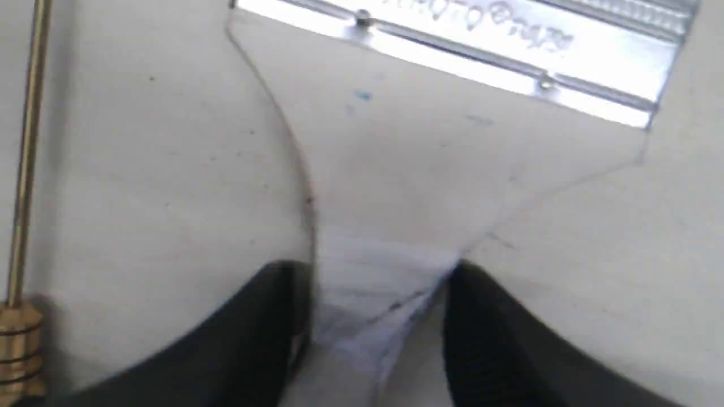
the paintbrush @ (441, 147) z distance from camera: 11.2 centimeters
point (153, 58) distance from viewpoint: 11.0 centimeters
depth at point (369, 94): 11.1 centimeters
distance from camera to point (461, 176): 11.3 centimeters
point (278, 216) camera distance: 11.3 centimeters
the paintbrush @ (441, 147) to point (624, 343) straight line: 6.2 centimeters
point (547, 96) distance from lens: 11.0 centimeters
